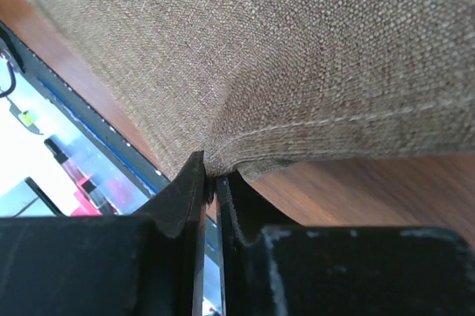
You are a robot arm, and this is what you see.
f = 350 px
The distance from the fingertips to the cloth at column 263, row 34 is 0.065 m.
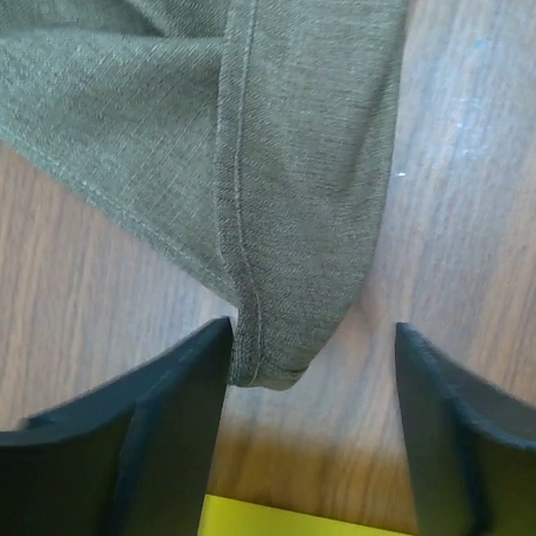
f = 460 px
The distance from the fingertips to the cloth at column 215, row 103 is 0.108 m.
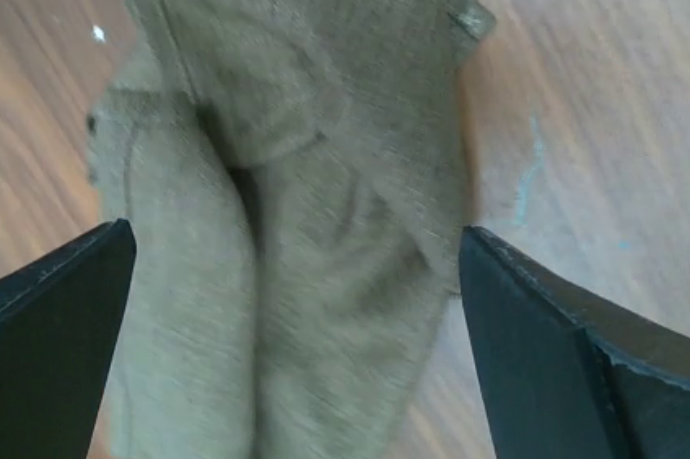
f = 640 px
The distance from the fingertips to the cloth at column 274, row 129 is 0.078 m.
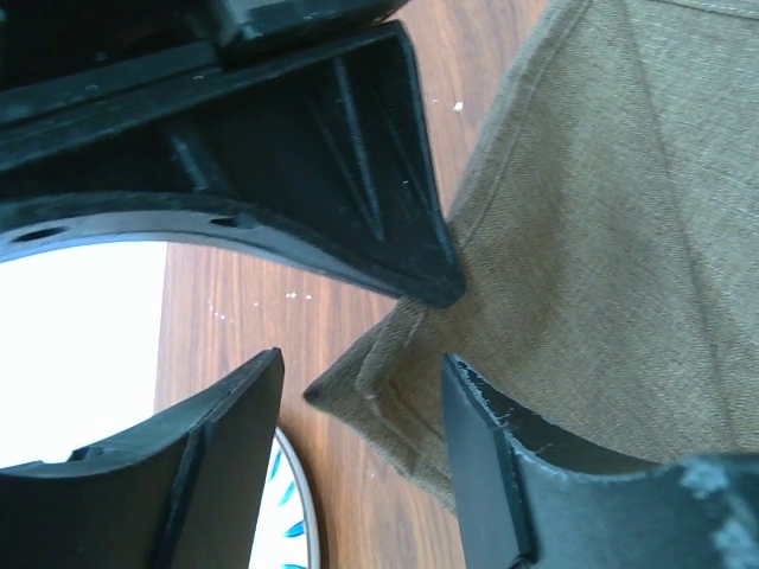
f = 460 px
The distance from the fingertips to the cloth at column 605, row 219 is 0.120 m.
